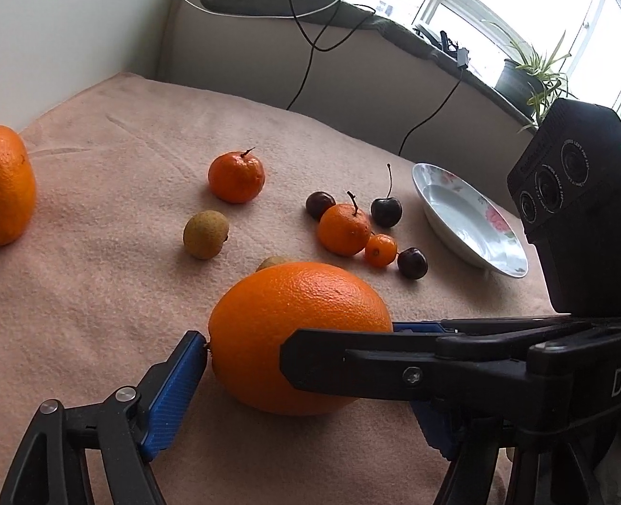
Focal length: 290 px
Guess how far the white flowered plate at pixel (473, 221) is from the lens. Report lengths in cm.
about 33.9 cm
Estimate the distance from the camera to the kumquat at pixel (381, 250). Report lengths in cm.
about 20.6 cm
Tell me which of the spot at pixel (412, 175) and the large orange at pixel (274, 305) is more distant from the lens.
the spot at pixel (412, 175)
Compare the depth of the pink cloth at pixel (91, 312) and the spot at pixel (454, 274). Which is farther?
the spot at pixel (454, 274)
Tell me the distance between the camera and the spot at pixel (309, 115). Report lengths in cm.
about 49.2 cm
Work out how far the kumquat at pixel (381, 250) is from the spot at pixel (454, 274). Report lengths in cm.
about 9.6 cm
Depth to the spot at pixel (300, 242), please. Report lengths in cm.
about 20.0 cm
